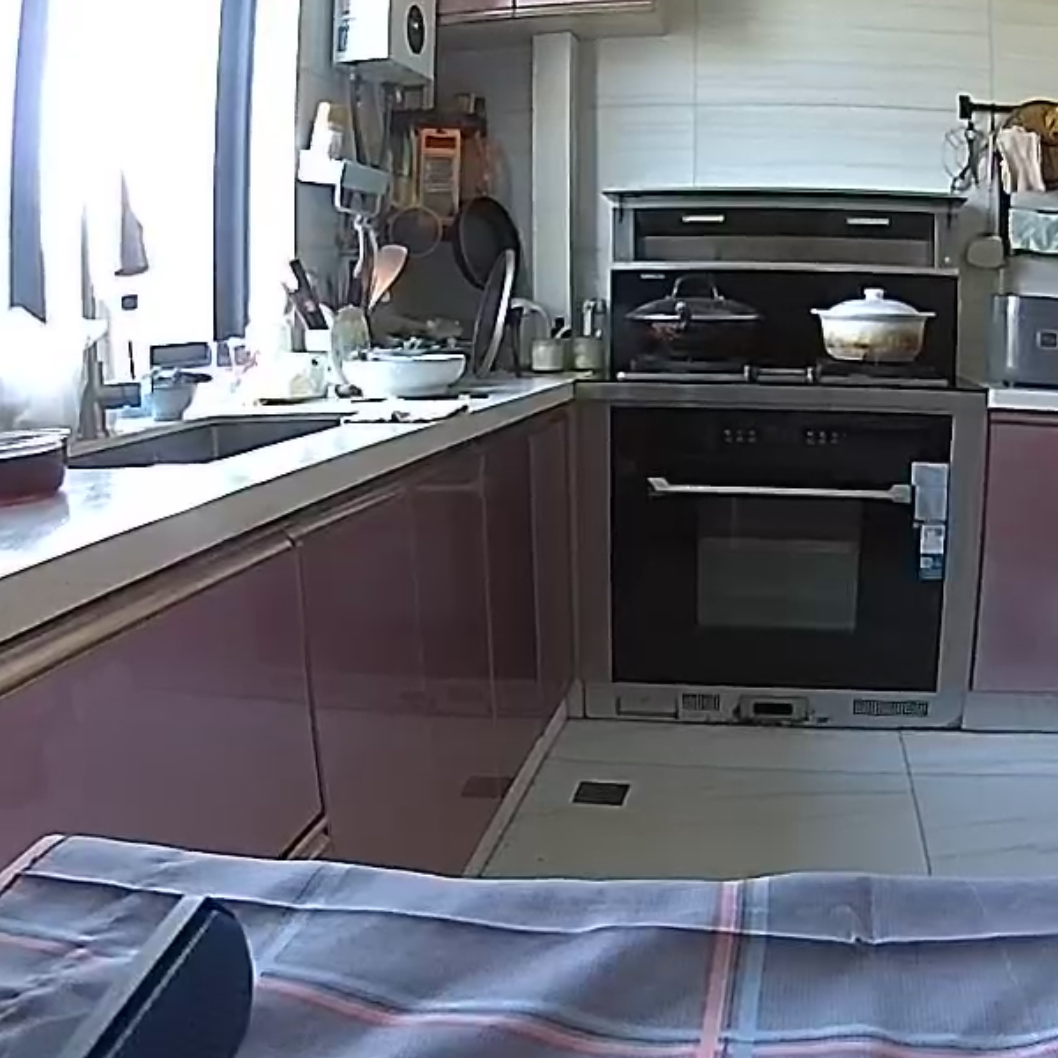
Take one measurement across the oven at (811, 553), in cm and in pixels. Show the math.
True size ≈ 87.0 cm
Opposite edges: (590, 546), (978, 560)
Size in the image = √((978 - 590)² + (560 - 546)²) = 388 px
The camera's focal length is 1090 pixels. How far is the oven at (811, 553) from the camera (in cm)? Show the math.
Depth = focal length · true size / size in the image = 1090 · 87.0 / 388 = 244.4 cm
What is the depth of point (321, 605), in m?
1.106
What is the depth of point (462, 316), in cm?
266.3
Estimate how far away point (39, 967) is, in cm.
32.9
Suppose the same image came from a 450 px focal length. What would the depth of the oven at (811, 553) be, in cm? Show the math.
Depth = focal length · true size / size in the image = 450 · 87.0 / 388 = 100.9 cm
